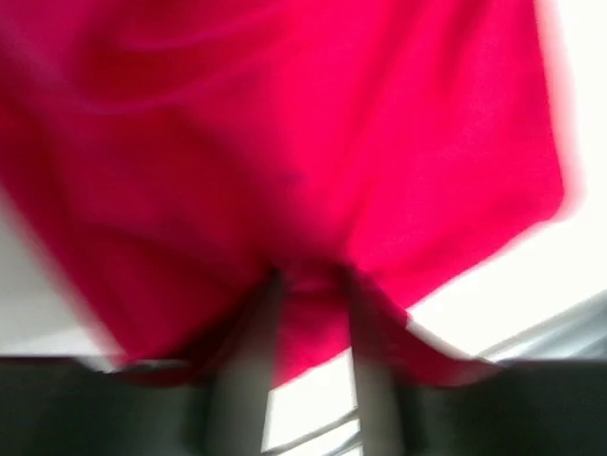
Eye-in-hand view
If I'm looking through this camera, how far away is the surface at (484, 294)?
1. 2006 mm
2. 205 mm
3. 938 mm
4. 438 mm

2

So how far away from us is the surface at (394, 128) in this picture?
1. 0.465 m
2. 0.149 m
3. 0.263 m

2

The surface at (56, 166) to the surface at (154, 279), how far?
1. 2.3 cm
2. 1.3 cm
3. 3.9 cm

3

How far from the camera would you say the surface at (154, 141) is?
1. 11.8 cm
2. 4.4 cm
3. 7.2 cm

1

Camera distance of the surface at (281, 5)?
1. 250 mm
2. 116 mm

2

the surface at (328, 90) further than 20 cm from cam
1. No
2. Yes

1

